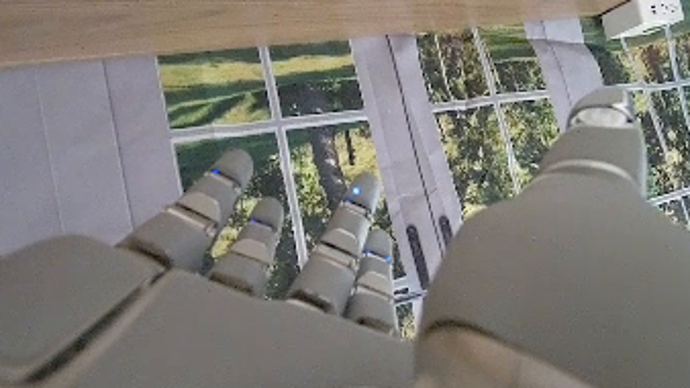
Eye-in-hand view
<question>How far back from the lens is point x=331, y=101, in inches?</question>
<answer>~22.0 in</answer>
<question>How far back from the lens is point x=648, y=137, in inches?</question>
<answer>~31.8 in</answer>
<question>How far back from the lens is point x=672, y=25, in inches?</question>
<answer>~34.9 in</answer>
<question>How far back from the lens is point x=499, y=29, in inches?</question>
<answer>~27.3 in</answer>
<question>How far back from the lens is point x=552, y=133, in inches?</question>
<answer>~27.2 in</answer>
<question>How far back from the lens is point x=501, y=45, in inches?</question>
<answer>~27.0 in</answer>
